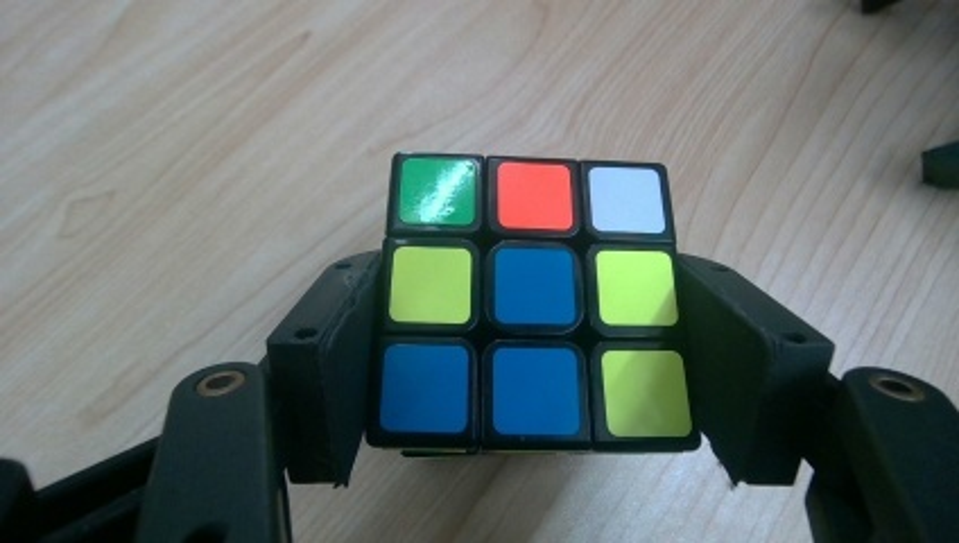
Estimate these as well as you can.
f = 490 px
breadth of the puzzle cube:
5 centimetres
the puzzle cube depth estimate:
8 centimetres
